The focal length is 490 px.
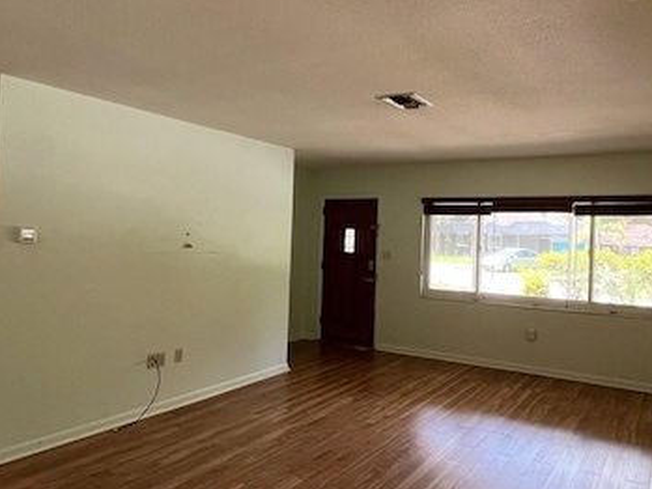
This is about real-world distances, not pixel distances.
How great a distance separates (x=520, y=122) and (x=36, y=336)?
376cm

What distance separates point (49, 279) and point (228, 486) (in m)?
1.88

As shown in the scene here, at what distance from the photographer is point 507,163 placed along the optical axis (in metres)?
5.38

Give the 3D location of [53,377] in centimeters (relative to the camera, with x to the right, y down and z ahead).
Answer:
(-180, 91, 377)

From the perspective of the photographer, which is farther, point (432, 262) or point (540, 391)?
point (432, 262)

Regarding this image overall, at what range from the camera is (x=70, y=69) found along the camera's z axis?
10.6ft

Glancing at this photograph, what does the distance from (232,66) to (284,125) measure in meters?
1.47

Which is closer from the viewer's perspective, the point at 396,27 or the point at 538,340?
the point at 396,27

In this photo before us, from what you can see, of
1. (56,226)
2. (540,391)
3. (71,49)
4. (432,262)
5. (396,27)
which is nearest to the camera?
(396,27)

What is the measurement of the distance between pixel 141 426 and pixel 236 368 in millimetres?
1129

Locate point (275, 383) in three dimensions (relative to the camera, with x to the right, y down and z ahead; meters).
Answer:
(-0.44, 1.41, 5.17)

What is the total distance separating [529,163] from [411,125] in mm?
1995

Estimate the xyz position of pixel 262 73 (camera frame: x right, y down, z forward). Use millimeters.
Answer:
(-332, -1004, 2958)

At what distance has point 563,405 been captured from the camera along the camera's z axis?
13.7 feet

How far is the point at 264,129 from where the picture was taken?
4.57m

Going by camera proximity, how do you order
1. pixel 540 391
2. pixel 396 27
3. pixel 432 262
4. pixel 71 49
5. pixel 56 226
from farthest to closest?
pixel 432 262, pixel 540 391, pixel 56 226, pixel 71 49, pixel 396 27

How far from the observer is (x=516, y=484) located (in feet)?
9.46

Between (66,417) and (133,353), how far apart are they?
1.94ft

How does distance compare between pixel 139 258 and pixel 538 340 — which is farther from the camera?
pixel 538 340

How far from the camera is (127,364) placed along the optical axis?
417 centimetres

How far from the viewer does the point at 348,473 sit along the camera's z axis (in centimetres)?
314

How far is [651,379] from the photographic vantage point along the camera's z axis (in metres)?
4.41

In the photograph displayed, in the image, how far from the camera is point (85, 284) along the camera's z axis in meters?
3.92
